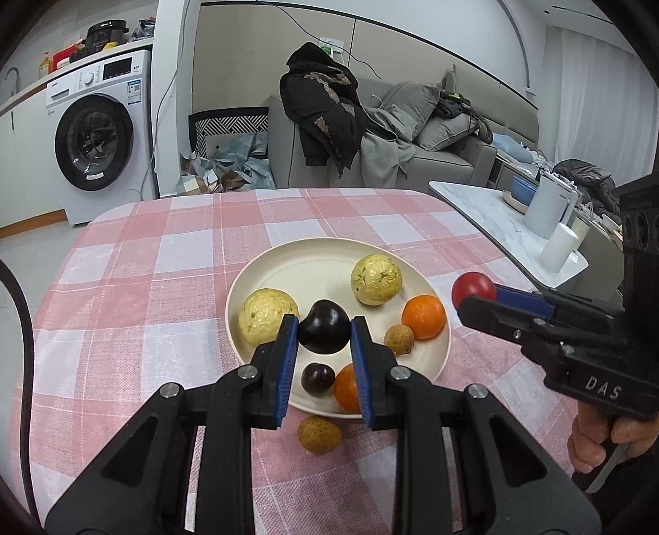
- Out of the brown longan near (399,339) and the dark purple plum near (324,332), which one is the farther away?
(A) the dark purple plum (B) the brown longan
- B
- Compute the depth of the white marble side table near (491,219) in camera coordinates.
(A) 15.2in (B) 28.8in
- B
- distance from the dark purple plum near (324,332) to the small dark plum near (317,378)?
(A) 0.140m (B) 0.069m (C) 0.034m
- B
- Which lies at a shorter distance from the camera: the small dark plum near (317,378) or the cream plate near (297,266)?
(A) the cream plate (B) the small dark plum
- B
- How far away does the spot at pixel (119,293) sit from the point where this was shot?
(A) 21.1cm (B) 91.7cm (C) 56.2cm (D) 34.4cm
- A
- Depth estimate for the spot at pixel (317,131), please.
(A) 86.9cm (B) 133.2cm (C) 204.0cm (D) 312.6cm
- A
